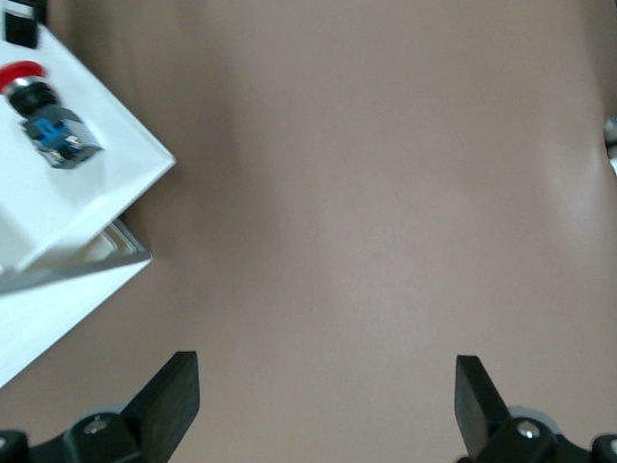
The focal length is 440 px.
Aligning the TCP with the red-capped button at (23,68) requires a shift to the left.
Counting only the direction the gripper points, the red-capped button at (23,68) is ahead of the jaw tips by 18.9 centimetres.
